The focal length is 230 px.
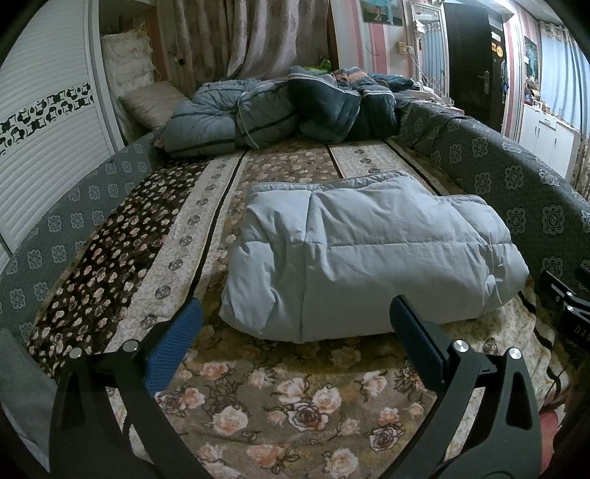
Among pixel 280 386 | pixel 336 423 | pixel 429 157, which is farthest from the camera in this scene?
pixel 429 157

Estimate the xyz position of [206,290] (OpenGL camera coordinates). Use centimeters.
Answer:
(-19.4, -12.6, -46.3)

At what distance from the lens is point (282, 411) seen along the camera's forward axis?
24.2 cm

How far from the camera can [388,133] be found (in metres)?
1.012

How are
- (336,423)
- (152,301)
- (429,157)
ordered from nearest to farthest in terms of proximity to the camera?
(336,423) < (152,301) < (429,157)

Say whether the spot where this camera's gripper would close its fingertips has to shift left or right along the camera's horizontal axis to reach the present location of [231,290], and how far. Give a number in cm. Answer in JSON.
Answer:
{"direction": "left", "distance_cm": 8.7}

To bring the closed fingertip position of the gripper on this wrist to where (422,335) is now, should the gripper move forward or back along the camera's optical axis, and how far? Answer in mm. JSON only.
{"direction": "back", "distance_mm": 56}

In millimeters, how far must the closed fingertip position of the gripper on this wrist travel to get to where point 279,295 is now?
186

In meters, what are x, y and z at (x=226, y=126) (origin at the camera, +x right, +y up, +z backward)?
(-0.372, 0.589, -1.101)

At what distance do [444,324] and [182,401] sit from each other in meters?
0.453

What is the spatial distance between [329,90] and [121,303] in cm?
118.9

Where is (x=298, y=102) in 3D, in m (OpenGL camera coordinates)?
(0.019, 0.662, -1.002)

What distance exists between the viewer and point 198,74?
1.568m

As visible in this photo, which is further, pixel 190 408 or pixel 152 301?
pixel 152 301

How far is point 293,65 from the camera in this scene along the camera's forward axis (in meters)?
1.689

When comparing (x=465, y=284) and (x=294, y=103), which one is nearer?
(x=465, y=284)

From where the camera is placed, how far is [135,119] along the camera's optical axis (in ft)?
4.338

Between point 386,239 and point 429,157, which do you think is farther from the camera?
point 429,157

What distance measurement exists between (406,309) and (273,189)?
36.4cm

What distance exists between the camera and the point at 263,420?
0.761 ft

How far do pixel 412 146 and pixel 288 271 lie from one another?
2.992 feet

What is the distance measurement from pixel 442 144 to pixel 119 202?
58.96 inches

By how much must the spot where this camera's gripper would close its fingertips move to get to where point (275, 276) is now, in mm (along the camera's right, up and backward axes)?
(-27, -26, -185)

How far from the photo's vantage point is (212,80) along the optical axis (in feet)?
5.312

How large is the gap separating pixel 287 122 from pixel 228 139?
0.328 meters

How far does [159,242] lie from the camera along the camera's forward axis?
2.085 feet

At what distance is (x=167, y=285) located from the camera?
48.7 centimetres
